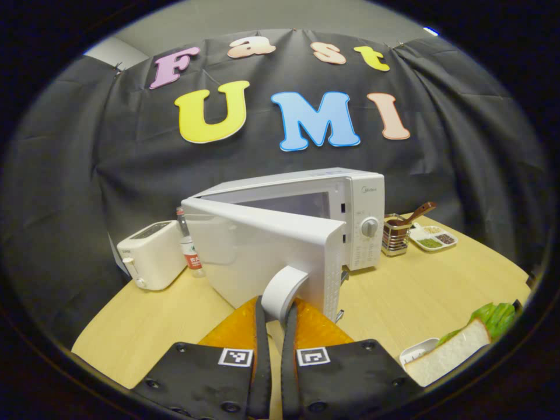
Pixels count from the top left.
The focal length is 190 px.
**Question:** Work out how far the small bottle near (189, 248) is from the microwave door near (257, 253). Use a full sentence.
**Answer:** The small bottle near (189, 248) and the microwave door near (257, 253) sit about 0.410 meters from each other.

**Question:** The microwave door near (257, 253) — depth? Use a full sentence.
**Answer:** The range from the camera to the microwave door near (257, 253) is 0.164 meters.

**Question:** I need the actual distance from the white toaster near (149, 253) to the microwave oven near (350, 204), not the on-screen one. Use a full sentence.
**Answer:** Measured in 3D, the distance from the white toaster near (149, 253) to the microwave oven near (350, 204) is 0.522 meters.

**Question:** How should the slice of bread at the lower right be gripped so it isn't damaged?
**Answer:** Gently, without squashing it

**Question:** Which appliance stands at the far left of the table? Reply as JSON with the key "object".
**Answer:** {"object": "toaster"}

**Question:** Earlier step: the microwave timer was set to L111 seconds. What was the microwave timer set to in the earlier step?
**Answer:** The microwave timer was set to L111 seconds.

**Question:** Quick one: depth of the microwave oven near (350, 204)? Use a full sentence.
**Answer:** Seen from the camera, the microwave oven near (350, 204) lies at a depth of 0.370 meters.

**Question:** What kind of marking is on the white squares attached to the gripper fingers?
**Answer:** Black-and-white square tag patterns

